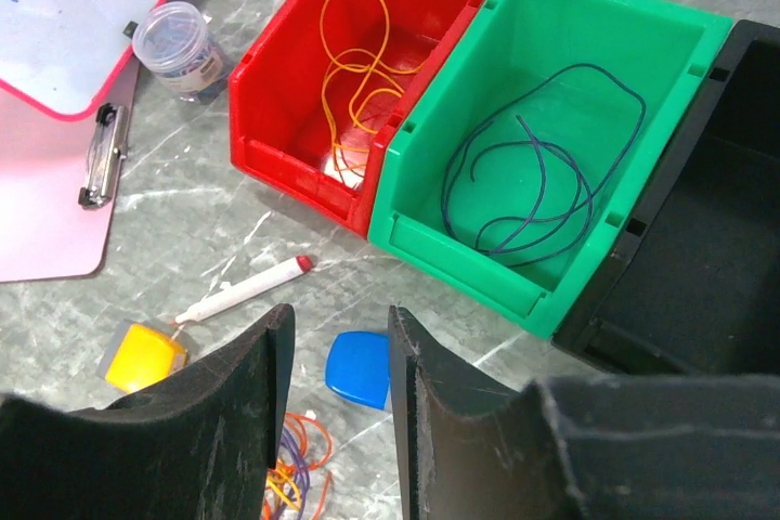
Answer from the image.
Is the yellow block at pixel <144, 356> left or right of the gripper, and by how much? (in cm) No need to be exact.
Left 14 centimetres
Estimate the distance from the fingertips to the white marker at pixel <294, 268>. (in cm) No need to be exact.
About 18 centimetres
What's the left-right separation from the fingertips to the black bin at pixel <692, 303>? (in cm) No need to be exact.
Right 20 centimetres
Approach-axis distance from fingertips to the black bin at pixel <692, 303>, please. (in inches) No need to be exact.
About 3 inches
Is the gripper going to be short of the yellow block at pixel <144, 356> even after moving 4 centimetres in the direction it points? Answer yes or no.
Yes
